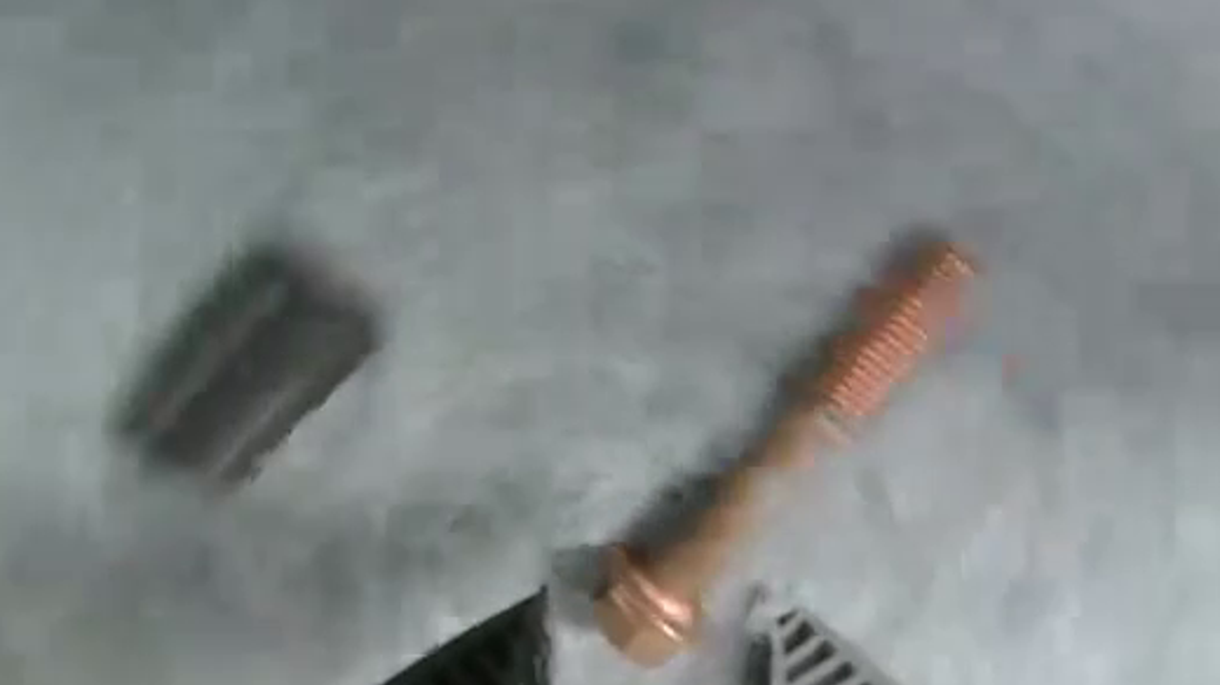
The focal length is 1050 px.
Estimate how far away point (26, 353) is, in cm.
14.6
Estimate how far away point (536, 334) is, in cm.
14.9
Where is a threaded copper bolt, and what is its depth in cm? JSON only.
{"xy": [648, 608], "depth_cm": 16.0}
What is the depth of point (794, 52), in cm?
13.3
